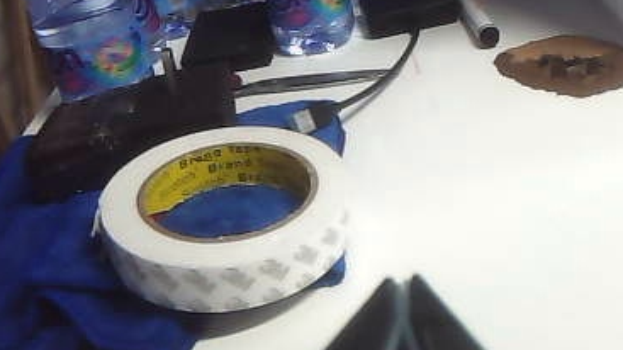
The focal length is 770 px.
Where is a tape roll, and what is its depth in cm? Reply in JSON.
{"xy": [240, 270], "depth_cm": 33.2}
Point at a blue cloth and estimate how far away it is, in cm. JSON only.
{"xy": [21, 303], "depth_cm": 37.4}
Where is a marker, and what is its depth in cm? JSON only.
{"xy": [477, 22], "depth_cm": 58.0}
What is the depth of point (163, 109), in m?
0.451
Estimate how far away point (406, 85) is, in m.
0.539
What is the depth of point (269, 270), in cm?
33.8
